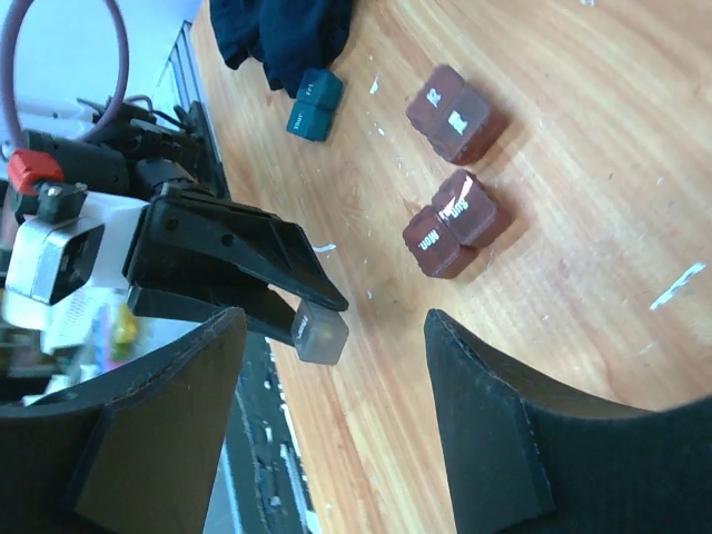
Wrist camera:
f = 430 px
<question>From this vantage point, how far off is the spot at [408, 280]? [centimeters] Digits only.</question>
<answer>29.4</answer>
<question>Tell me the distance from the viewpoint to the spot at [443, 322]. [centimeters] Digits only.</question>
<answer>12.8</answer>
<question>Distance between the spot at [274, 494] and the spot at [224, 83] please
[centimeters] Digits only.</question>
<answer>49.6</answer>
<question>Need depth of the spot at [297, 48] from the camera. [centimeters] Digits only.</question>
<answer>36.8</answer>
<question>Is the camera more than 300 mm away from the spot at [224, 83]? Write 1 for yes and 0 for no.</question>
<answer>1</answer>
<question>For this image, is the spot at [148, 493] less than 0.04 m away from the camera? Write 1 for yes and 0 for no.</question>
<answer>0</answer>
